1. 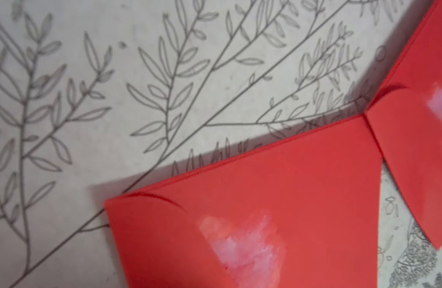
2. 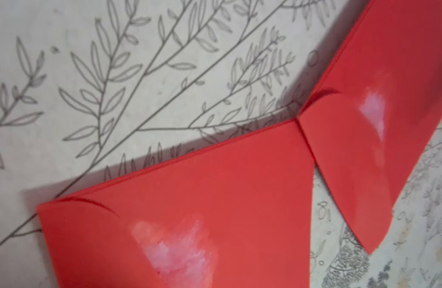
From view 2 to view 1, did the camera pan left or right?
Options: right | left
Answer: left
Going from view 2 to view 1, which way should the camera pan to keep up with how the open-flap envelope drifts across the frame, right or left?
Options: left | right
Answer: right
